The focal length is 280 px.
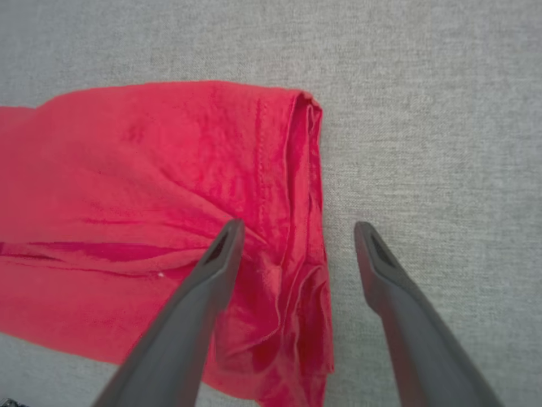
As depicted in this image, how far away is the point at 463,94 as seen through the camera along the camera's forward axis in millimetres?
114

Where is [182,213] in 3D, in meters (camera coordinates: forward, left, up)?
(0.132, 0.042, -0.005)

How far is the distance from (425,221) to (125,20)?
0.670 feet

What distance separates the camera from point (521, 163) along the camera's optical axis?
106mm

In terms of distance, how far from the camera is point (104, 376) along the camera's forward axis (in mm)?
161

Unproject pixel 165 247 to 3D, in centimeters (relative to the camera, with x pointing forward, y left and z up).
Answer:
(13.4, 5.0, -2.1)

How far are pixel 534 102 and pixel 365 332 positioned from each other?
4.82 inches

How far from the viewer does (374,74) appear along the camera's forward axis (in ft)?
0.411

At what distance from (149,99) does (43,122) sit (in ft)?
0.204

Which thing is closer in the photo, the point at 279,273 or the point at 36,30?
the point at 279,273

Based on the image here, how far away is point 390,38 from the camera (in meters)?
0.125

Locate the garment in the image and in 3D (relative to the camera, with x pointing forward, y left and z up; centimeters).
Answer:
(126, 169), at (13.3, 6.8, 1.6)

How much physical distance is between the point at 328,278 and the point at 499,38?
132 mm

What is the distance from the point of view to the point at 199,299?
2.86 inches

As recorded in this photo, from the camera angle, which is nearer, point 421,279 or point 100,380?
point 421,279

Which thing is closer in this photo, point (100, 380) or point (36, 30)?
point (100, 380)

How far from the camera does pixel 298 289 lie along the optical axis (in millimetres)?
116

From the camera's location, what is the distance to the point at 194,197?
0.127 metres
